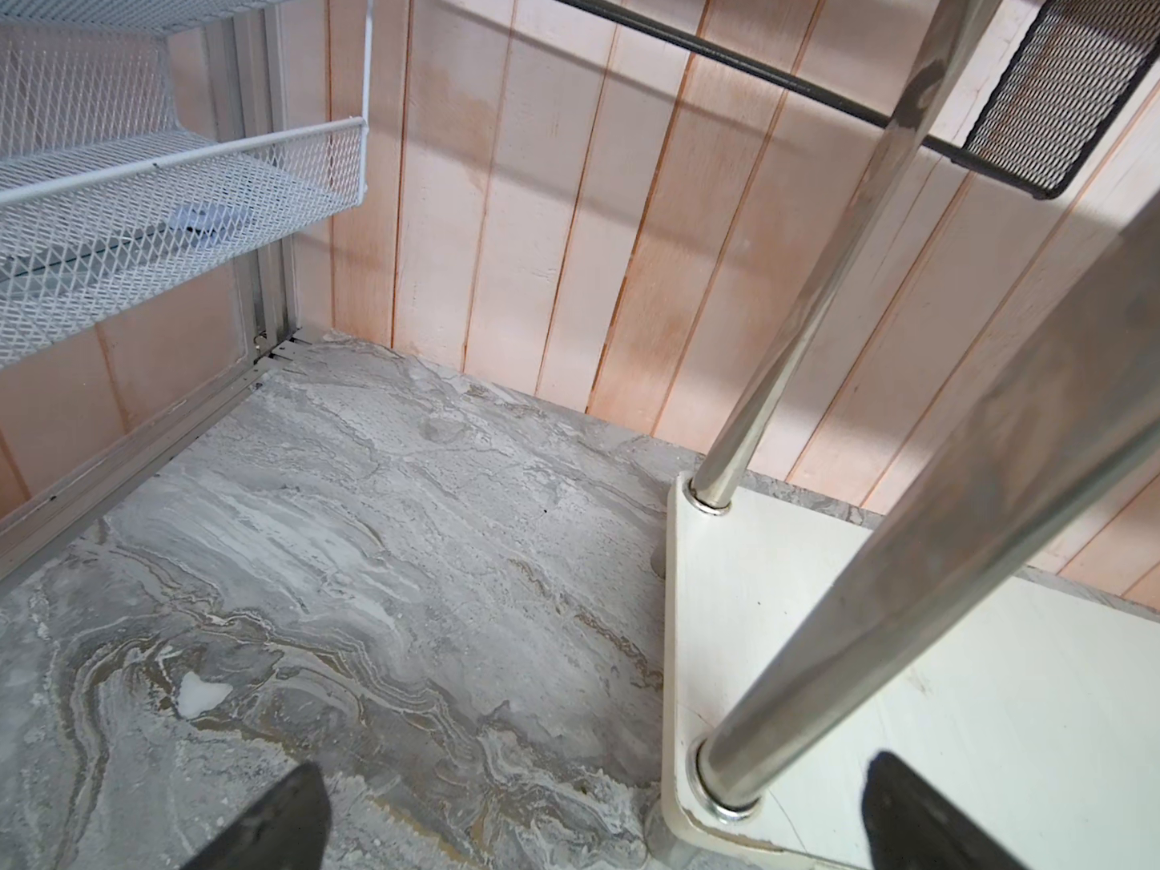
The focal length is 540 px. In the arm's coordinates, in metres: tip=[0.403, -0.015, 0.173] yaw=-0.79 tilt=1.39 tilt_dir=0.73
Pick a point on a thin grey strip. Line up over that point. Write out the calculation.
Thin grey strip: pixel (83, 255)
Where the gripper would land: below the picture
Error right in the picture ≈ -0.198 m
Error up in the picture ≈ 0.167 m
Picture right, in the arm's axes = (cos(yaw), sin(yaw)) = (cos(-0.79), sin(-0.79)) = (0.704, -0.710)
Picture up, in the arm's axes = (-sin(yaw), cos(yaw)) = (0.710, 0.704)
Move = error right × picture right + error up × picture up = -0.198 × (0.704, -0.710) + 0.167 × (0.710, 0.704) = (-0.021, 0.258) m
Target = tip + move = (0.403, -0.015) + (-0.021, 0.258) = (0.382, 0.243) m
Length of the move = √((-0.021)² + 0.258²) = 0.259 m
Lined up to begin with (within 0.02 m)? 0.259 ≥ 0.02, so no
